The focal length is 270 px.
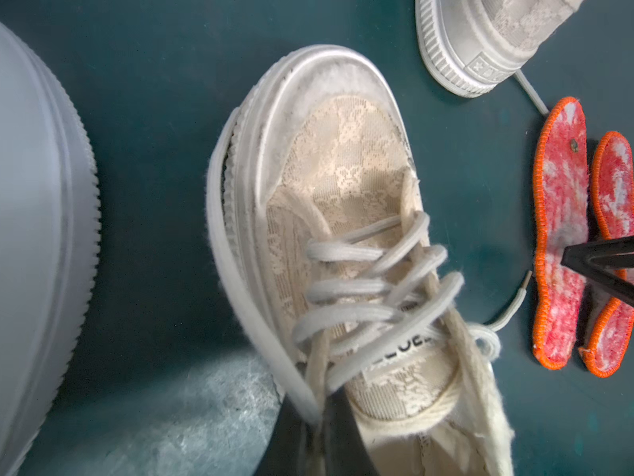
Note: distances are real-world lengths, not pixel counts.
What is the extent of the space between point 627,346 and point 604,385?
58 millimetres

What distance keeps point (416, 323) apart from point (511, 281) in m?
0.19

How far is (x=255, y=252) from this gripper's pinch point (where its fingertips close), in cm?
5.0

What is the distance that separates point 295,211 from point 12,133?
0.297 ft

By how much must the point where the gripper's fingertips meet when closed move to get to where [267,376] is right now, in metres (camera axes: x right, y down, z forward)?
(-0.026, 0.020, 0.047)

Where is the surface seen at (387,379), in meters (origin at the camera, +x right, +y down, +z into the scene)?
(0.021, 0.040, 0.082)

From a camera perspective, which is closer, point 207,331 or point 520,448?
point 207,331

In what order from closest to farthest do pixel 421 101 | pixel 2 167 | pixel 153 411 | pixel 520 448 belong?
pixel 2 167
pixel 153 411
pixel 421 101
pixel 520 448

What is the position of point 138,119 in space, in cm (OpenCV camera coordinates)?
(-8.5, -5.3, 12.5)

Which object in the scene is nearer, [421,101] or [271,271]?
[271,271]

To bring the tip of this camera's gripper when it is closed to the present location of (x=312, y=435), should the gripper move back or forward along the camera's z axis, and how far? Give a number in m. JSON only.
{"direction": "back", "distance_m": 0.027}

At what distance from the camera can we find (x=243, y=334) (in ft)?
0.46

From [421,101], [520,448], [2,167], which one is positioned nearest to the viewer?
[2,167]

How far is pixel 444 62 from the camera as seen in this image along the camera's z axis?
181 mm

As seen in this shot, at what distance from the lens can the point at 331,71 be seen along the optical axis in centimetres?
12.0

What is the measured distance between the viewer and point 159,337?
0.411 feet

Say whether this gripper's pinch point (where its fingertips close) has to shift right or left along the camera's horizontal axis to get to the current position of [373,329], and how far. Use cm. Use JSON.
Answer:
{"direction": "right", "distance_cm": 1.9}

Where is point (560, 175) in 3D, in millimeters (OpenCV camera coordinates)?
(216, -52, 236)

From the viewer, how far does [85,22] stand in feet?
0.39

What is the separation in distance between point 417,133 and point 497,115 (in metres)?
0.09

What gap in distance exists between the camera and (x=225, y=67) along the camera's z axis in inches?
5.56

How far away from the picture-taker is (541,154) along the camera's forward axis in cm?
23.3

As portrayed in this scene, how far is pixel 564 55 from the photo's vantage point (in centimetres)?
26.9

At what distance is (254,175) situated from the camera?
0.10 m

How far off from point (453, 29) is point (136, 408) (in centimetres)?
27.0
